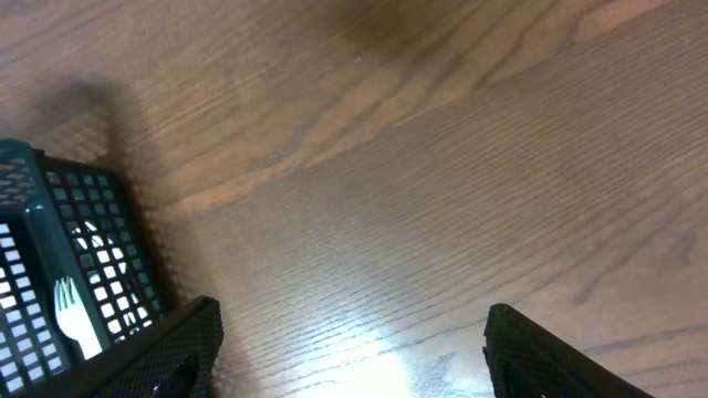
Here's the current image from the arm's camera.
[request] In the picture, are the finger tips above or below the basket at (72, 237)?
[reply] The finger tips appear below the basket at (72, 237) in the picture.
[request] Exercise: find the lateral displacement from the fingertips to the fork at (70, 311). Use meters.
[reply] Should be 0.241 meters left.
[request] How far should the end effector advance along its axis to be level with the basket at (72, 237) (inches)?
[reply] Something like 5.0 inches.
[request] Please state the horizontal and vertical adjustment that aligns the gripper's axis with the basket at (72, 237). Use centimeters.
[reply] It's 18.3 centimeters left and 4.9 centimeters down.
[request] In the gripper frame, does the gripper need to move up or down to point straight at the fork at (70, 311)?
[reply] It's down in the gripper's frame.
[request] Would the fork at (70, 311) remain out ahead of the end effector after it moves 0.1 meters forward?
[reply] Yes.
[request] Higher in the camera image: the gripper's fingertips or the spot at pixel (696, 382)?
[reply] In the camera image, the gripper's fingertips appear higher than the spot at pixel (696, 382).
